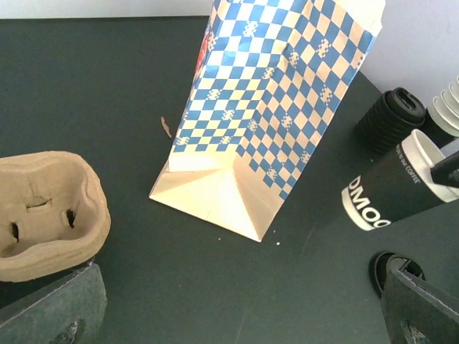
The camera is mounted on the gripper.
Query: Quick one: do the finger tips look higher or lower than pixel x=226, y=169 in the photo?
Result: lower
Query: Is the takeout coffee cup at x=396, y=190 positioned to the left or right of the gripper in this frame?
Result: right
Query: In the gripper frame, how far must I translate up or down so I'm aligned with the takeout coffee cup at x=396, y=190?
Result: down by 7.6 centimeters
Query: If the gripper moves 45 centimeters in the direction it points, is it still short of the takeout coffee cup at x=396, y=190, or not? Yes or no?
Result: no
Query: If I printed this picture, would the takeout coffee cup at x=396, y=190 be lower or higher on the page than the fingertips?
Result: higher
